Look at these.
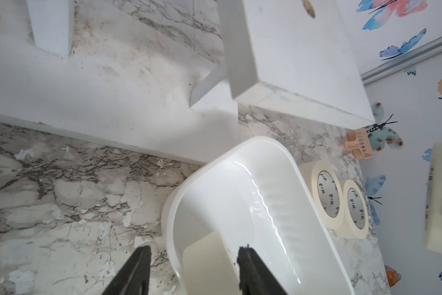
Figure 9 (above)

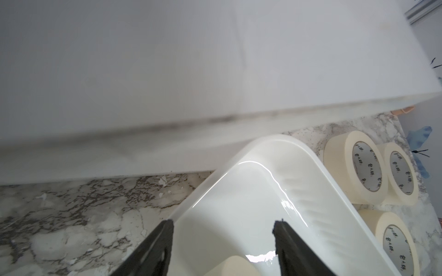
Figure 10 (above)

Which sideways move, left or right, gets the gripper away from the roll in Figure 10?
left
